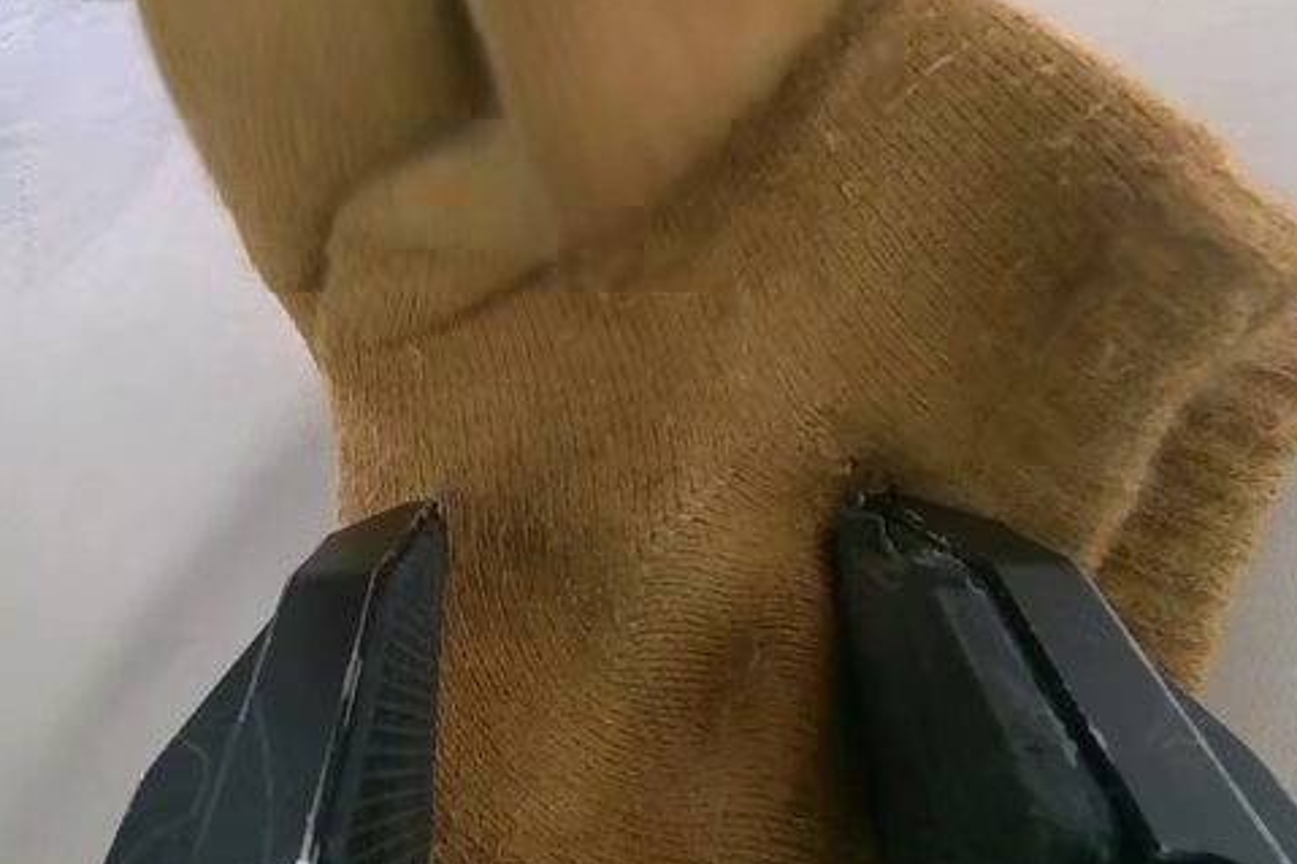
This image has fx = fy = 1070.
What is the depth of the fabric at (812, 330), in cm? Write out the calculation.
Physical size ≈ 8.0 cm
Endpoints: (343, 494), (1241, 182)
Apparent size = √((1241 - 343)² + (494 - 182)²) = 951 px
Depth = focal length × physical size / apparent size = 1070 × 8.0 / 951 = 9.0 cm
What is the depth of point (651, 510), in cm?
9.3
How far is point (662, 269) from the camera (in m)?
0.098
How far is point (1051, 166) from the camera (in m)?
0.085
